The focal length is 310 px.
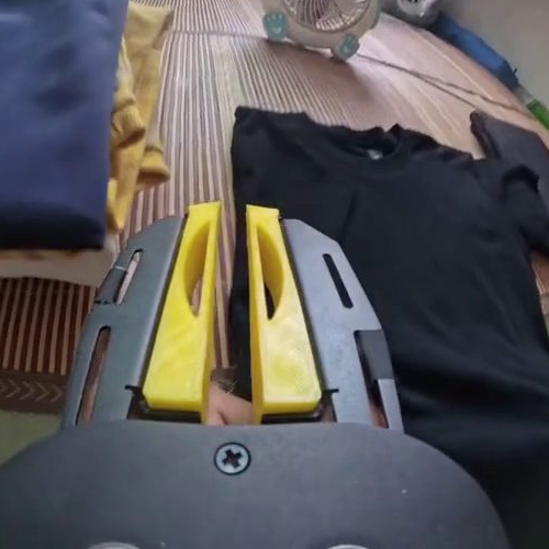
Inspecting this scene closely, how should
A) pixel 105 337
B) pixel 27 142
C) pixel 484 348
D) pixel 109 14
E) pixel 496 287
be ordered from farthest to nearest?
pixel 496 287 > pixel 484 348 > pixel 109 14 > pixel 27 142 > pixel 105 337

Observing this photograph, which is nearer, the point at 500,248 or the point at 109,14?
the point at 109,14

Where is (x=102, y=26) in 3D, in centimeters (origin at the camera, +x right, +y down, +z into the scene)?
(-12.9, -18.7, 16.1)

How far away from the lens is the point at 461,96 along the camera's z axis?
0.763 metres

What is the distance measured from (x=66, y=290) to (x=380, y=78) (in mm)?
783

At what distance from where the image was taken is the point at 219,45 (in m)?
0.523

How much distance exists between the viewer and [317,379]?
0.073 metres

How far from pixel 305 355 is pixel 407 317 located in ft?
0.891

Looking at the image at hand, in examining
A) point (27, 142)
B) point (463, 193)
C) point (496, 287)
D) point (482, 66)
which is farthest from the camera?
point (482, 66)

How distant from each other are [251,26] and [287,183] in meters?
0.611

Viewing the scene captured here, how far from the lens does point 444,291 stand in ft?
1.142

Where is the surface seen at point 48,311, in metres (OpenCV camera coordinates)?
(-0.203, 0.041, 0.235)

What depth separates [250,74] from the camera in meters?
0.482

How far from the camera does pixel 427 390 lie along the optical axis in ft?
0.895

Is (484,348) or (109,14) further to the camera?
(484,348)

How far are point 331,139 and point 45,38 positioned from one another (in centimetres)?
37.6

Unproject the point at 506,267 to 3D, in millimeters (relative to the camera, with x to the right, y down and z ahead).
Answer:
(353, 3, 401)

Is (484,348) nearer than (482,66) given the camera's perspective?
Yes

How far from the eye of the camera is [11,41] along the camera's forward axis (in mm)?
141

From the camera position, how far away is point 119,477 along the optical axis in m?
0.046

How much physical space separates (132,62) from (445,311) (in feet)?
1.382

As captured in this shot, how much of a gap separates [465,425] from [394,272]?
0.178m

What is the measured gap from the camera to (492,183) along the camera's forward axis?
0.489 metres
